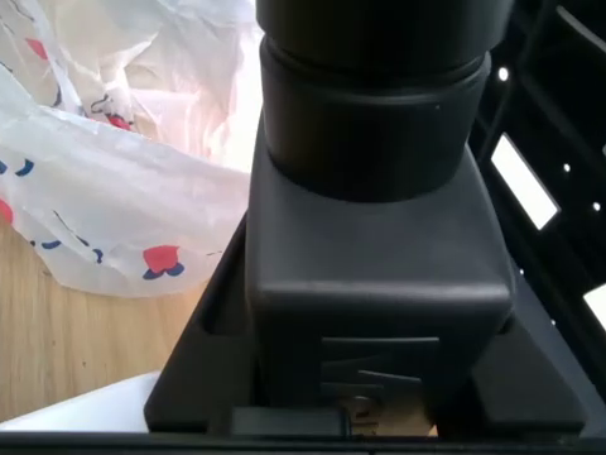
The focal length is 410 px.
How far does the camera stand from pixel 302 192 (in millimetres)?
66

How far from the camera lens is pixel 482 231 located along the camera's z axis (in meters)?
0.062

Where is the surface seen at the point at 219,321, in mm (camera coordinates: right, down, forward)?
(-17, 20, 86)

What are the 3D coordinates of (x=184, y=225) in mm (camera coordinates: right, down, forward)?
(-53, -1, 186)

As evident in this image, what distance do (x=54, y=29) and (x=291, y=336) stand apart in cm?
32.2

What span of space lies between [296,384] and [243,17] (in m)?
0.308

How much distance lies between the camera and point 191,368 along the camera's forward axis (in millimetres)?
75

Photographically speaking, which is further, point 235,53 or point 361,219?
point 235,53

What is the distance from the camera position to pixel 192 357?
7.7cm

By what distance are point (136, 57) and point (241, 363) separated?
0.323m

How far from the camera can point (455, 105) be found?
0.055m

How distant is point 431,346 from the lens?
0.062 m

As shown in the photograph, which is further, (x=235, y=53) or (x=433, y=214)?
(x=235, y=53)

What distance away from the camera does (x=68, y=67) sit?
0.923 feet

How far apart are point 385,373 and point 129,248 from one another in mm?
144

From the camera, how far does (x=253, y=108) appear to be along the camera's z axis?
32.9 cm

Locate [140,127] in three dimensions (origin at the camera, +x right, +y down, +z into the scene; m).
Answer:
(-0.124, -0.077, 0.317)

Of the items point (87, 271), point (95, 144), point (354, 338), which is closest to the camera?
point (354, 338)

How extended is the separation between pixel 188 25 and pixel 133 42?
0.153 ft

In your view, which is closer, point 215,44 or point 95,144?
point 95,144

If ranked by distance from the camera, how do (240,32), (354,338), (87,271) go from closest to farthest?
1. (354,338)
2. (87,271)
3. (240,32)

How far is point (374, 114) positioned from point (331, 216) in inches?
0.66

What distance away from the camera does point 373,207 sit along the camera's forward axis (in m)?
0.064
